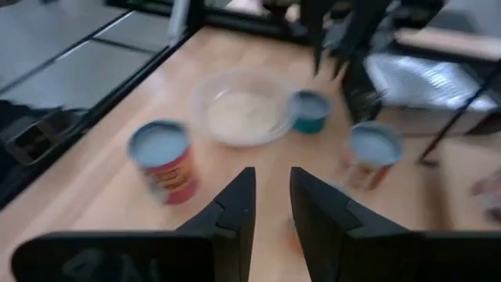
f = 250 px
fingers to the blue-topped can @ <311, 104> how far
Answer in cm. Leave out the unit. 29.4
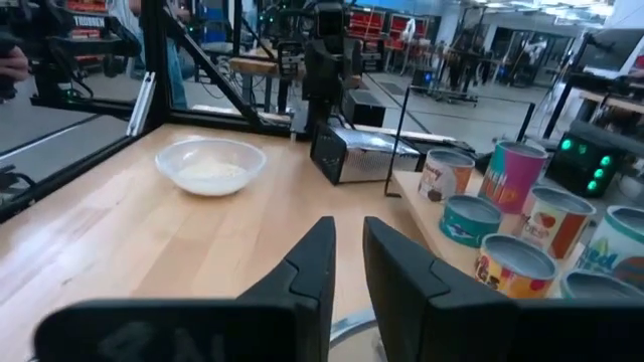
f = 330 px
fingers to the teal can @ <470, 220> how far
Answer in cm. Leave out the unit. 28.7
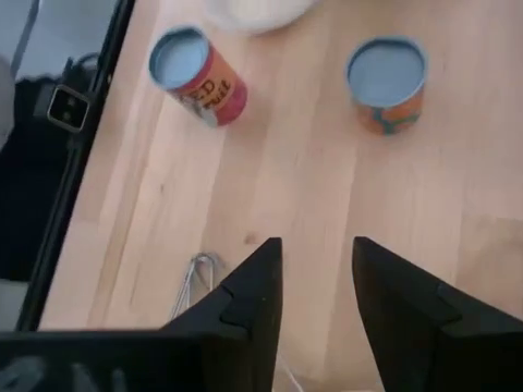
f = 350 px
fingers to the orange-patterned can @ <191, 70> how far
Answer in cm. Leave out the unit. 25.8
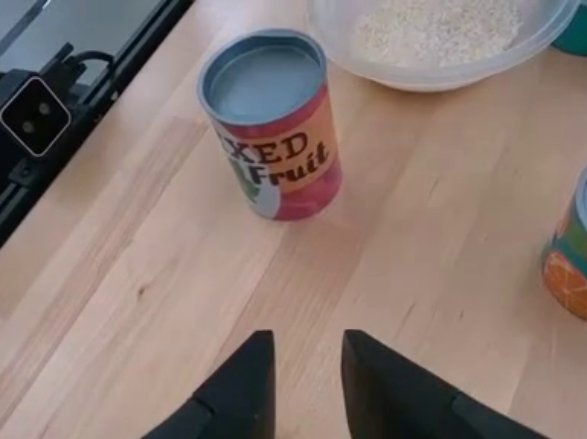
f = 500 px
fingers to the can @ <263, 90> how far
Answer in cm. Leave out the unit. 17.1
